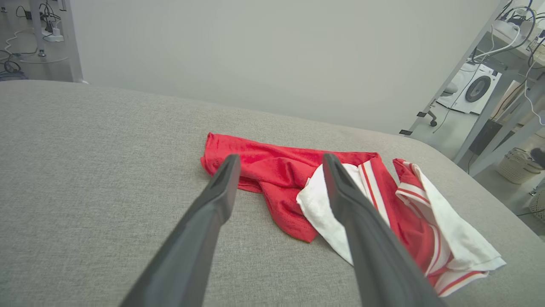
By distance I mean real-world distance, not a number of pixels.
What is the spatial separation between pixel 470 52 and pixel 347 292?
922 mm

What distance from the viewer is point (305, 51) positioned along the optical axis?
0.628 metres

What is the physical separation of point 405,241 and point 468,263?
58mm

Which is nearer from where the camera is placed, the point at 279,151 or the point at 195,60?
the point at 279,151

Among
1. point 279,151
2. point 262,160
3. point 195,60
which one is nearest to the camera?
point 262,160

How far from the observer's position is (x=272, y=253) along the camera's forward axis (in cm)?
20.9

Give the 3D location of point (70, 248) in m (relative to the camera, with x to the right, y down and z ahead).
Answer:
(-0.164, 0.083, 0.161)

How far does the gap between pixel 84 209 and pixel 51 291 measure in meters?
0.068

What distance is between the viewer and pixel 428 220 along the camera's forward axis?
233mm

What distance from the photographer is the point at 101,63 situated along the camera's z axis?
1.858 feet

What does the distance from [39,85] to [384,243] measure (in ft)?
1.715

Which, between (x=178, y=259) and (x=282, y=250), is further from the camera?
(x=282, y=250)

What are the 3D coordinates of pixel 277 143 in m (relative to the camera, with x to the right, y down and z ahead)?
(0.011, -0.006, 0.366)

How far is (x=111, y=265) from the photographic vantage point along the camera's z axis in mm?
161

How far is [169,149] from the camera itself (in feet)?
0.914

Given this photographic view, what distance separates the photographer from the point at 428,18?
622 mm

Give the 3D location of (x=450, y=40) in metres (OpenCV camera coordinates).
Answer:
(0.603, -0.357, 0.674)

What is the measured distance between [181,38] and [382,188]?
598 mm

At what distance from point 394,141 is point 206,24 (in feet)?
1.963

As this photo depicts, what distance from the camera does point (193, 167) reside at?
0.866 ft

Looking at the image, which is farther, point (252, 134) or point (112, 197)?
point (252, 134)

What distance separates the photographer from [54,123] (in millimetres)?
259

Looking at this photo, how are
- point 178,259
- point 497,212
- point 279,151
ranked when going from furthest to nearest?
point 497,212 > point 279,151 > point 178,259
